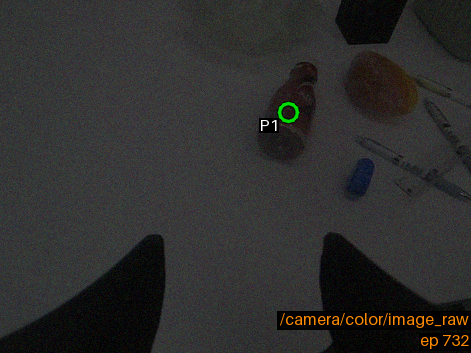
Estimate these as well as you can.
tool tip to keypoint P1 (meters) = 0.307
